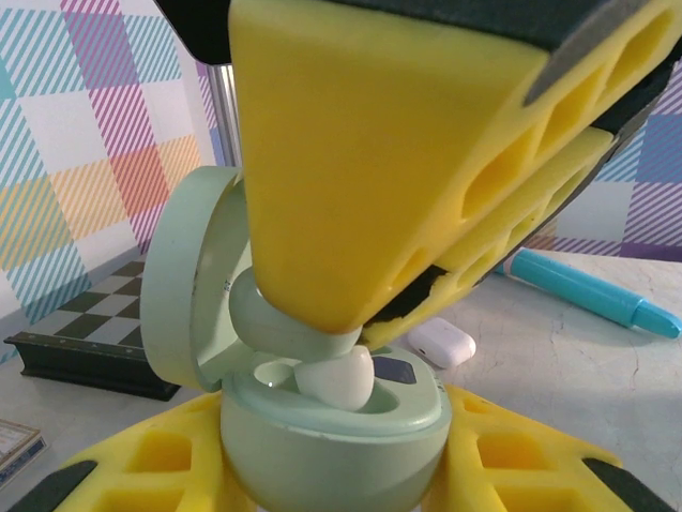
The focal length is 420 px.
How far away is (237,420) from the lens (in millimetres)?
61

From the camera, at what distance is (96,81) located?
54.7cm

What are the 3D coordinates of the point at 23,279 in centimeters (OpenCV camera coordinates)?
(-37.4, 2.7, 48.3)

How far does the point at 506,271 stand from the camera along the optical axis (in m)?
0.505

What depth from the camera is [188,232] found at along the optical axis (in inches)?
2.39

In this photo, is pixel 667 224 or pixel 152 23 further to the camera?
pixel 152 23

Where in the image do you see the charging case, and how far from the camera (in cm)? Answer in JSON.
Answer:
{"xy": [330, 443], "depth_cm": 5.4}

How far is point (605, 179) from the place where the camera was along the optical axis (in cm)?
58.3

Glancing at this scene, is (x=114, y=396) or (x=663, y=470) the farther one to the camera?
(x=114, y=396)

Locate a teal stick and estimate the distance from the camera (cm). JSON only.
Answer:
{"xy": [587, 294], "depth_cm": 42.9}

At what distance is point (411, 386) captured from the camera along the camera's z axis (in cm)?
7.3

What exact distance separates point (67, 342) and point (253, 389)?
1.354 ft

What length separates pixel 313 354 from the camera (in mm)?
61

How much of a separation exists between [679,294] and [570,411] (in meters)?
0.240

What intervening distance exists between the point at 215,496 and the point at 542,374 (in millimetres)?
367

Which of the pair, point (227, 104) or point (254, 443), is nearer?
point (254, 443)

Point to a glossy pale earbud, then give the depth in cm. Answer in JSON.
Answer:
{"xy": [338, 380], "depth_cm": 6.2}

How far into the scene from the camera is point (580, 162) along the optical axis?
0.074 m

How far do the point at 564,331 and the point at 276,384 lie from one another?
0.416m

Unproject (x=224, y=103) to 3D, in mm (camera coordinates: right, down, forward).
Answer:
(-209, -273, 747)
